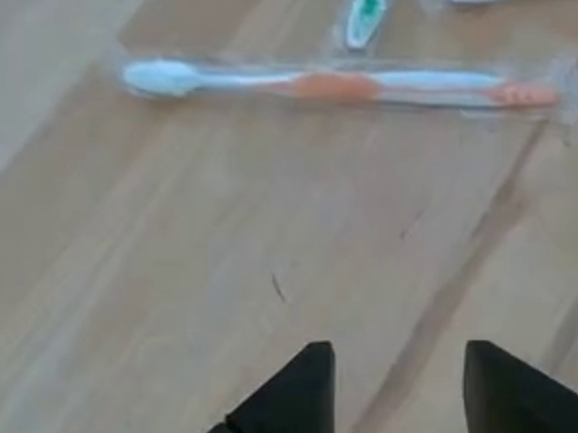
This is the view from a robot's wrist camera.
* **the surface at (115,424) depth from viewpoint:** 23.8 cm.
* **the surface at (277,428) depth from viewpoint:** 7.2 cm.
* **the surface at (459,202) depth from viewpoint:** 25.5 cm.
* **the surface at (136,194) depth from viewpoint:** 27.2 cm.
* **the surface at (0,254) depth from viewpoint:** 26.8 cm.
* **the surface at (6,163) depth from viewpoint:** 28.4 cm.
